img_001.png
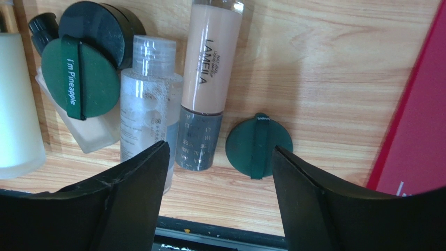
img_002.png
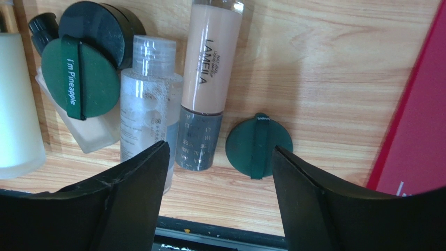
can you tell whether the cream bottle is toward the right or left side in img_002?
left
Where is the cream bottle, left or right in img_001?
left
